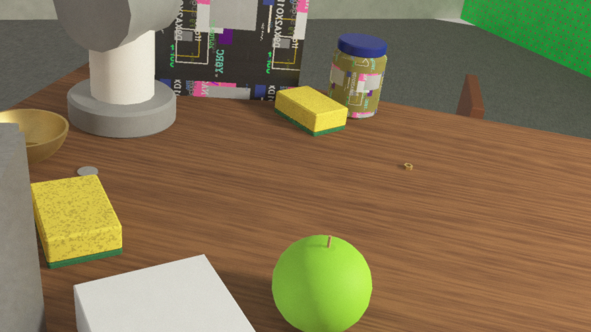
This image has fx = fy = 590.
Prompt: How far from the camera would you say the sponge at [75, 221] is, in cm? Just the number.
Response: 50.5

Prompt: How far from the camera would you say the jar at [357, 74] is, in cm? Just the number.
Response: 80.8

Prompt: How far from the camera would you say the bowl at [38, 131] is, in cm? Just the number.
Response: 67.6

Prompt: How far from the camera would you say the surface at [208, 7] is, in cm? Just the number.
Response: 79.3

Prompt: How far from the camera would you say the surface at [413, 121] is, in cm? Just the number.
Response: 86.7

